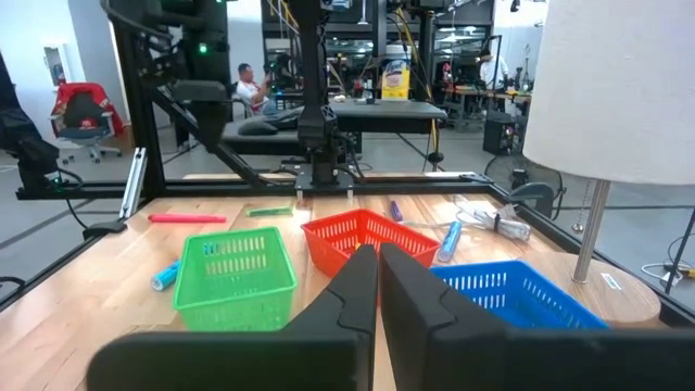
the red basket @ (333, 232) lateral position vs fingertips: Left: 2.5 cm
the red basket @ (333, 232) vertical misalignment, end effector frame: Down: 16.6 cm
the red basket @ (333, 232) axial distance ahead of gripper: 35.6 cm
